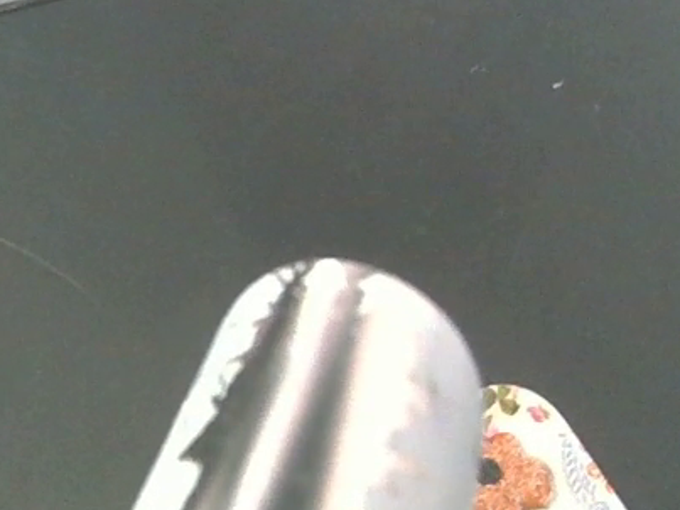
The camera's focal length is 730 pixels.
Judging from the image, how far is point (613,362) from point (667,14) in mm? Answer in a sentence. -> It's about 277 mm.
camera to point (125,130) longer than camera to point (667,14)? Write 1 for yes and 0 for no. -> 0
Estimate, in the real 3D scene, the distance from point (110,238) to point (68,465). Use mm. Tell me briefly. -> 113 mm
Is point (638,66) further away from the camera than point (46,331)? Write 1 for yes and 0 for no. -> 1
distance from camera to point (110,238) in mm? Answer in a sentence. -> Its depth is about 344 mm.
